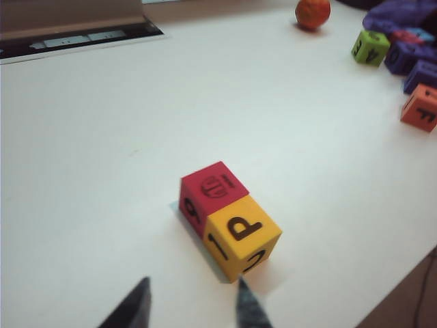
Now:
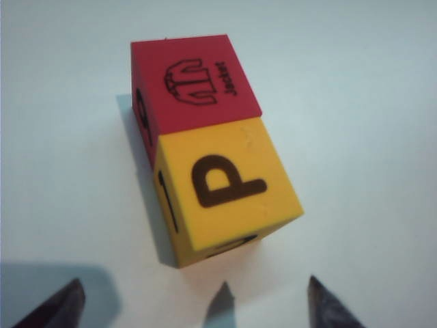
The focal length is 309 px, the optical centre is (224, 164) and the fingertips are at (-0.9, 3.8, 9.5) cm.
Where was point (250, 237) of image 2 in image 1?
[262, 252]
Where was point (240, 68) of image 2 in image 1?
[232, 175]
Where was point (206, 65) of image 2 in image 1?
[217, 178]
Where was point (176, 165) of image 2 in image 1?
[219, 225]
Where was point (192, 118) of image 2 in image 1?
[219, 203]
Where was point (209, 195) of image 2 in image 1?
[238, 235]
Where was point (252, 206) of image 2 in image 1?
[258, 235]
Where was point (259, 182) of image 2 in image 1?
[258, 223]
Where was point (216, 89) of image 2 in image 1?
[225, 187]
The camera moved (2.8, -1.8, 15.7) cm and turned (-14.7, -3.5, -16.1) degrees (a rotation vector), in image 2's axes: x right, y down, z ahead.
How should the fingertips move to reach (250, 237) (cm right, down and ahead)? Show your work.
In image 1: (262, 252)
Lens distortion: small
With the camera's turn undone = (262, 252) rotated by (14.7, 3.5, 16.1) degrees = (265, 181)
Parallax in y = 181 - 237 = -56 px
Pixels from centre = 181 - 164 = 17 px
Depth = (focal length · move down - pixels from centre · move ahead) / parallax = (309 · (-1.8) - 17 · 15.7) / (-56) = (-556.2 - 266.9) / (-56) = -823.1 / (-56) = 14.7 cm
Right of the camera = (x - centre x) · depth / focal length = (250 - 224) · 14.7 / 309 = 1.2 cm
Down from the camera = (y - centre y) · depth / focal length = (237 - 164) · 14.7 / 309 = 3.5 cm
Offset = (right, down, depth) - fingertips = (1.2, 3.5, 14.7) - (-0.9, 3.8, 9.5) = (2.1, -0.3, 5.2) cm
Is that point where the fingertips would close? no
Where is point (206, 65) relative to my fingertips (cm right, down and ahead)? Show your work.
In image 1: (217, 178)
Lens distortion: small
With the camera's turn undone = (217, 178) rotated by (14.7, 3.5, 16.1) degrees = (243, 99)
Parallax in x = 243 - 206 = 37 px
Pixels from centre = 243 - 224 = 19 px
Depth = (focal length · move right - pixels from centre · move ahead) / parallax = (309 · 2.8 - 19 · 15.7) / 37 = (865.2 - 298.3) / 37 = 566.9 / 37 = 15.3 cm
Right of the camera = (x - centre x) · depth / focal length = (206 - 224) · 15.3 / 309 = -0.9 cm
Down from the camera = (y - centre y) · depth / focal length = (65 - 164) · 15.3 / 309 = -4.9 cm
Offset = (right, down, depth) - fingertips = (-0.9, -4.9, 15.3) - (-0.9, 3.8, 9.5) = (0.0, -8.7, 5.8) cm
Is that point where the fingertips would close? no
